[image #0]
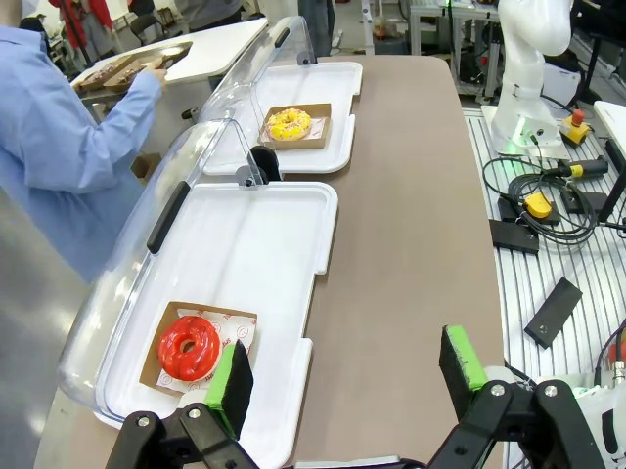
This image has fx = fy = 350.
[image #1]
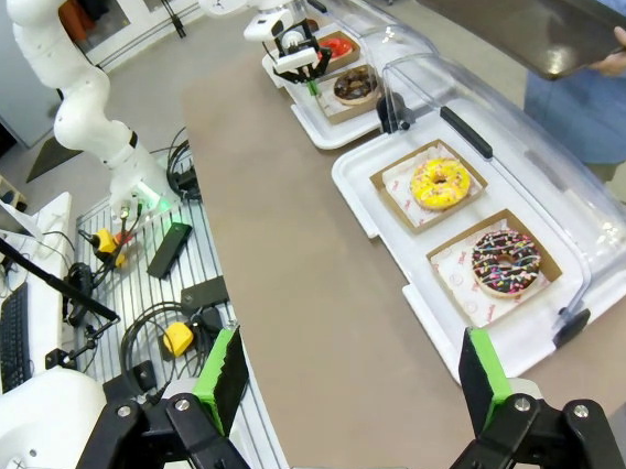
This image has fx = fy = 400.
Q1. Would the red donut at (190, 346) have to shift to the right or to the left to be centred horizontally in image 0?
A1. Right

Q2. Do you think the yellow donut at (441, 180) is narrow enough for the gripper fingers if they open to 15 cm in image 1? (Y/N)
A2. Y

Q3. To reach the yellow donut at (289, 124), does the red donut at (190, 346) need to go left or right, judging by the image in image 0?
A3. Right

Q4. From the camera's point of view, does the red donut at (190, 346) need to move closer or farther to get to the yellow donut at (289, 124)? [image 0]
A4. Farther

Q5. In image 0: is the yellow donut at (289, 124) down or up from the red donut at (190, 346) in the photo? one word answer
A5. Up

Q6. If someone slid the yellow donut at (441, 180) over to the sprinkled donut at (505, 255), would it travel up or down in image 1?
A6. Down

